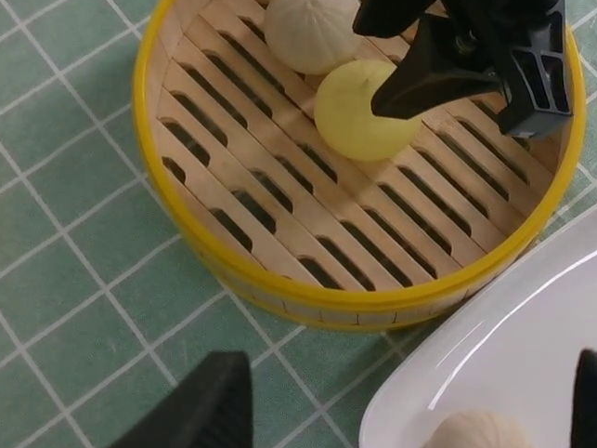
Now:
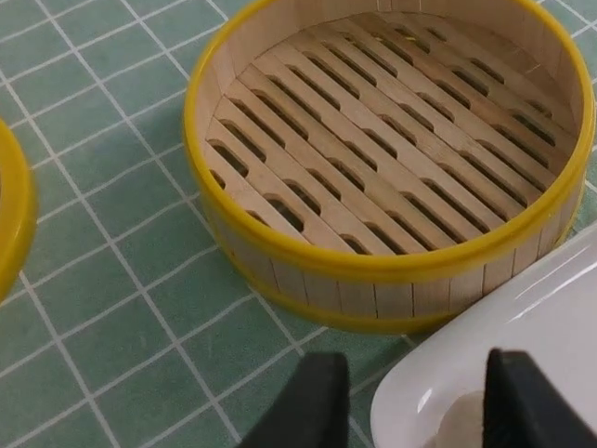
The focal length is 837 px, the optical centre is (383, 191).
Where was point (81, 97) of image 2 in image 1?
[2, 44]
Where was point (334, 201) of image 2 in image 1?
[306, 194]
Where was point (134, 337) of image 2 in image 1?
[102, 343]
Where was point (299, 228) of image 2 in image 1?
[271, 227]
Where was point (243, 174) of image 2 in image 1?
[204, 161]
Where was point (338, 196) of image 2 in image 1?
[310, 189]
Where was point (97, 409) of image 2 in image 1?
[76, 425]
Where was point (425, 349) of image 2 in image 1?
[407, 363]
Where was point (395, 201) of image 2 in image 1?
[371, 194]
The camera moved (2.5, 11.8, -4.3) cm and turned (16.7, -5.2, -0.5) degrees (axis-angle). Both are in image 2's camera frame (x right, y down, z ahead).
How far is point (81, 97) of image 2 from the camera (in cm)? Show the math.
Same point in image 1: (2, 44)
Lens distortion: small
With the camera's turn undone = (2, 44) rotated by (-16.7, 5.2, 0.5) degrees = (94, 288)
Parallax in y = 288 - 97 = 191 px
Pixels from centre = 288 - 191 = 97 px
Depth = (focal length × move down - pixels from centre × move ahead) / parallax = (837 × 11.8 - 97 × (-4.3)) / 191 = (9876.6 - (-417.1)) / 191 = 10293.7 / 191 = 53.9 cm
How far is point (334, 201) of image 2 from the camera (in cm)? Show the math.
Same point in image 1: (306, 194)
Lens distortion: small
With the camera's turn undone = (306, 194) rotated by (-16.7, 5.2, 0.5) degrees = (380, 445)
Parallax in y = 445 - 201 = 244 px
Pixels from centre = 445 - 191 = 254 px
Depth = (focal length × move down - pixels from centre × move ahead) / parallax = (837 × 11.8 - 254 × (-4.3)) / 244 = (9876.6 - (-1092.2)) / 244 = 10968.8 / 244 = 45.0 cm
